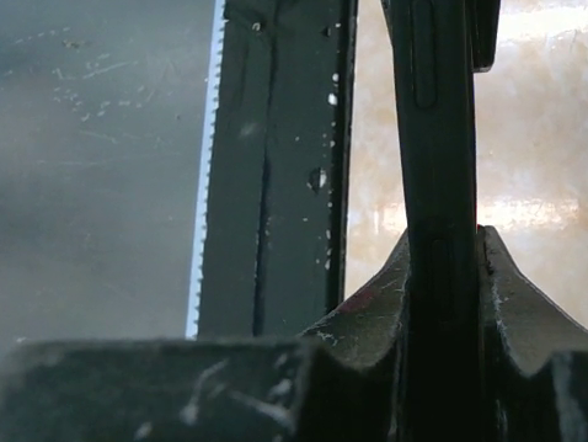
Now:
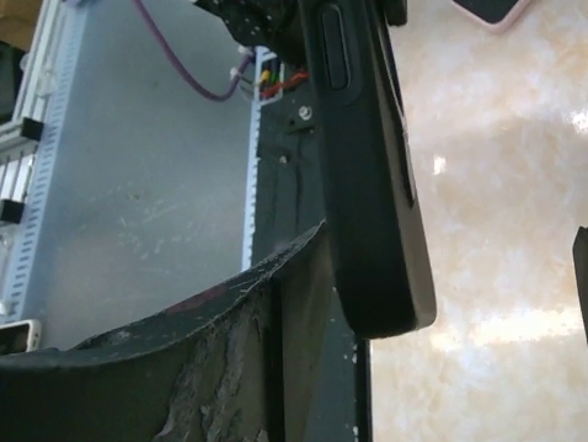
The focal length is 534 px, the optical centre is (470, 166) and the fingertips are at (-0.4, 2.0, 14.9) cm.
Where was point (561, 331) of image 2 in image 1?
[561, 270]
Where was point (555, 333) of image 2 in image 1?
[556, 267]
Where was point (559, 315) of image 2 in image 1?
[563, 253]
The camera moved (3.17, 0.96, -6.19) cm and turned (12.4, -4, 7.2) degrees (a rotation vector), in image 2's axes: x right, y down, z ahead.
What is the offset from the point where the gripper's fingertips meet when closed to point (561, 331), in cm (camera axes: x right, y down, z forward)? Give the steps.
In image 1: (561, 270)
Lens distortion: small
Corrected for the turn = (561, 270) rotated by (-12.4, 4, -7.2) degrees = (629, 384)
Parallax in x = 629 - 561 = 68 px
Pixels from centre = 629 - 470 = 159 px
Depth = (focal length × move right - pixels from centre × move ahead) / parallax = (534 × 3.17 - 159 × (-6.19)) / 68 = (1692.78 - (-984.21)) / 68 = 2676.99 / 68 = 39.4 cm
Right of the camera = (x - centre x) × depth / focal length = (561 - 470) × 39.4 / 534 = 6.7 cm
Down from the camera = (y - centre y) × depth / focal length = (331 - 166) × 39.4 / 534 = 12.2 cm
Offset = (right, down, depth) - fingertips = (6.7, 12.2, 39.4) - (-0.4, 2.0, 14.9) = (7.1, 10.2, 24.5) cm
Between the fingers? no
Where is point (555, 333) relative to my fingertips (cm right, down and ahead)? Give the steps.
In image 1: (556, 267)
Lens distortion: small
Corrected for the turn = (556, 267) rotated by (-12.4, 4, -7.2) degrees = (623, 381)
Parallax in x = 623 - 555 = 68 px
Pixels from centre = 623 - 470 = 153 px
Depth = (focal length × move right - pixels from centre × move ahead) / parallax = (534 × 3.17 - 153 × (-6.19)) / 68 = (1692.78 - (-947.07)) / 68 = 2639.85 / 68 = 38.8 cm
Right of the camera = (x - centre x) × depth / focal length = (555 - 470) × 38.8 / 534 = 6.2 cm
Down from the camera = (y - centre y) × depth / focal length = (333 - 166) × 38.8 / 534 = 12.1 cm
Offset = (right, down, depth) - fingertips = (6.2, 12.1, 38.8) - (-0.4, 2.0, 14.9) = (6.6, 10.1, 23.9) cm
Between the fingers? no
